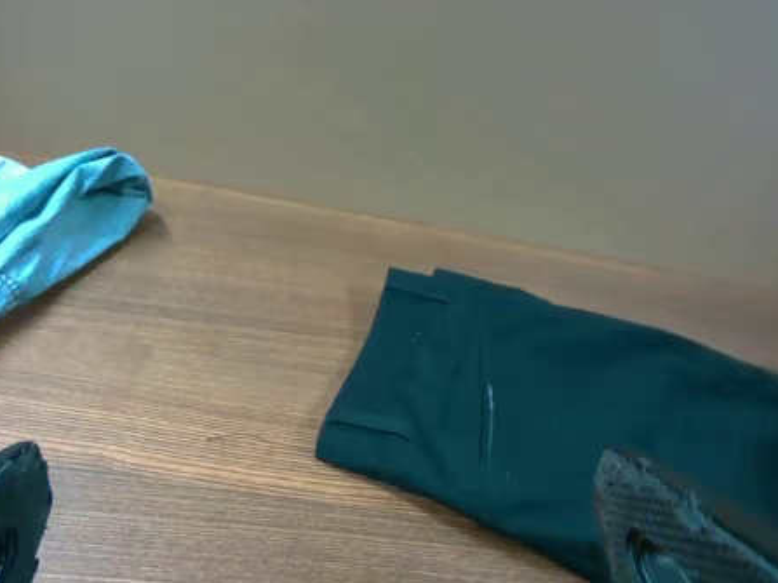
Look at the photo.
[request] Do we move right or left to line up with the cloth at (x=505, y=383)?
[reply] It's right for the cloth at (x=505, y=383).
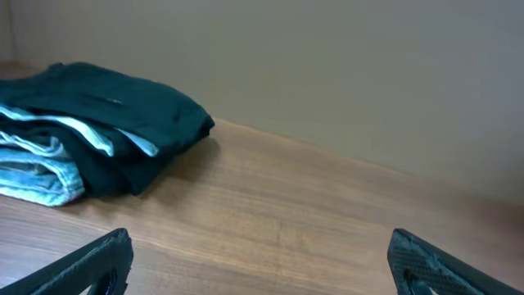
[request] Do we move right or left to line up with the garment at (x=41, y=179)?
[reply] It's left for the garment at (x=41, y=179).
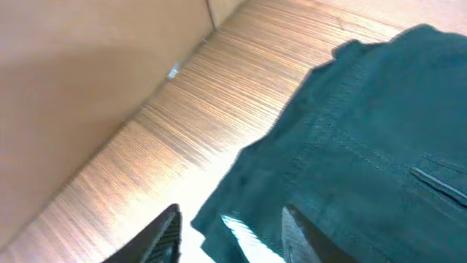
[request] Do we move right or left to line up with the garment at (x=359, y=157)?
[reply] It's right for the garment at (x=359, y=157).
